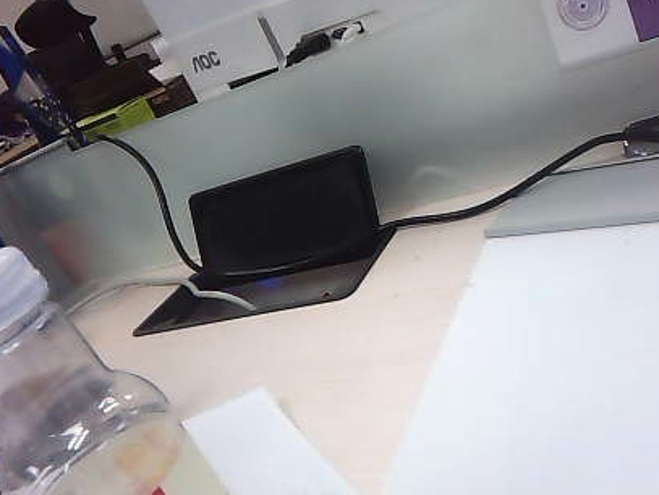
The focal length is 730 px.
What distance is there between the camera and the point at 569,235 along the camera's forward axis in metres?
0.512

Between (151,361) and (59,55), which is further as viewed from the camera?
(59,55)

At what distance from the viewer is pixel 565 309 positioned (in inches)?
17.11

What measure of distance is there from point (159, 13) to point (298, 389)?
667 mm

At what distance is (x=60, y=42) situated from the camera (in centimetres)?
227.8

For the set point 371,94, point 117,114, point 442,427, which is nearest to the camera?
point 442,427

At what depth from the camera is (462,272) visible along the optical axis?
538mm

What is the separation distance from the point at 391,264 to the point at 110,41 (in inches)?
169.32

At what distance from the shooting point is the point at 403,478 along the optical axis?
378mm

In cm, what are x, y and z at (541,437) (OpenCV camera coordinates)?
(10.3, 9.2, 35.5)

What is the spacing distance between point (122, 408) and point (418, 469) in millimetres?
168

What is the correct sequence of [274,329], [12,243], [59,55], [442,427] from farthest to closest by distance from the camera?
1. [59,55]
2. [12,243]
3. [274,329]
4. [442,427]

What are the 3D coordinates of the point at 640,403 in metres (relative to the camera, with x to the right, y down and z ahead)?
(0.147, 0.074, 0.342)

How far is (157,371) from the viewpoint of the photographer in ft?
2.092

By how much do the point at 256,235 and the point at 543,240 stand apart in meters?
0.314

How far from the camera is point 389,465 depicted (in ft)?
1.281

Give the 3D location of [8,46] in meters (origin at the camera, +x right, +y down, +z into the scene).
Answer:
(-0.413, -0.261, 0.981)

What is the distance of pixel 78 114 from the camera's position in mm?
1096

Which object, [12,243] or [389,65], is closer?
[389,65]

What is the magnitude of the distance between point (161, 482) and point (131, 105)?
893 mm

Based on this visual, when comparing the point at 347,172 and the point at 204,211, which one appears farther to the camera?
the point at 204,211

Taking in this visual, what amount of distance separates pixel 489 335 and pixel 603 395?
99 mm

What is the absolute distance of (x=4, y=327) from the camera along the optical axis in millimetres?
252
